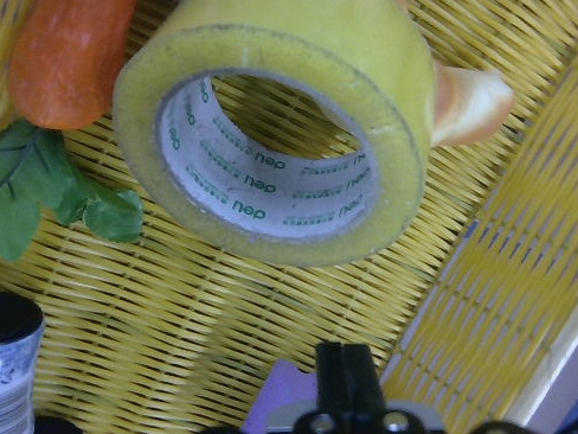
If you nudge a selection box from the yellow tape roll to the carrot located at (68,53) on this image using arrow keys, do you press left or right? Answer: Left
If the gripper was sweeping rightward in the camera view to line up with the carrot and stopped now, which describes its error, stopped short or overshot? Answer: Overshot
